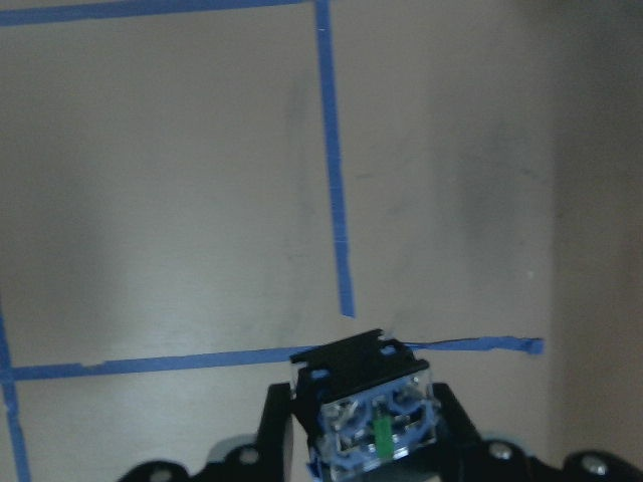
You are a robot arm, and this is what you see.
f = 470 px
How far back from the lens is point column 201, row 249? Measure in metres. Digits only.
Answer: 0.33
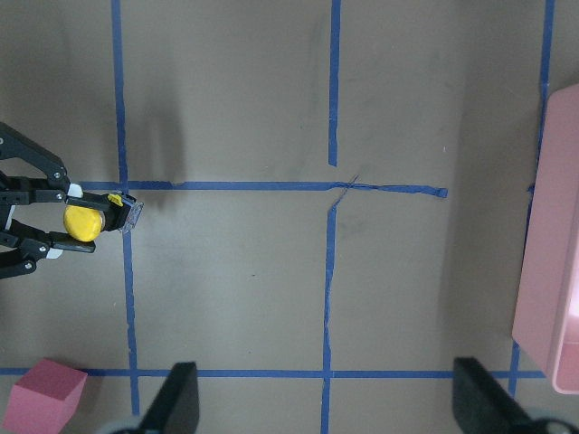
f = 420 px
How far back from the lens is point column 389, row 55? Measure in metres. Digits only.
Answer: 0.46
